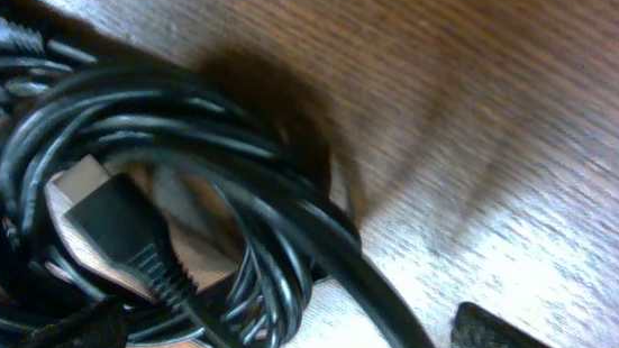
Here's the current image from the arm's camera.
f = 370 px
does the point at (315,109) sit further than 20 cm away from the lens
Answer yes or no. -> no
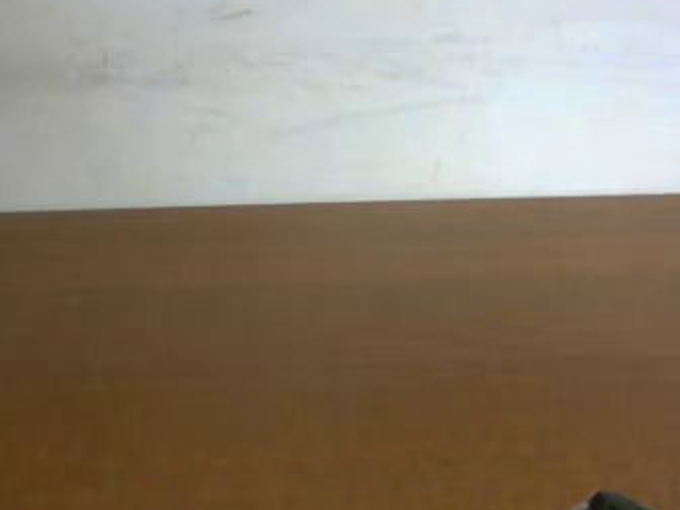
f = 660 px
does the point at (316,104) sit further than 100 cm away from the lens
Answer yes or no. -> no
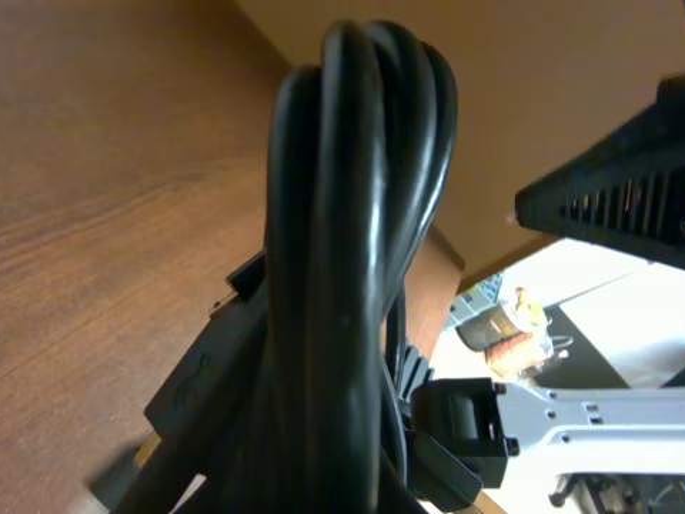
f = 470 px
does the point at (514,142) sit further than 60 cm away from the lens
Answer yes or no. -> yes
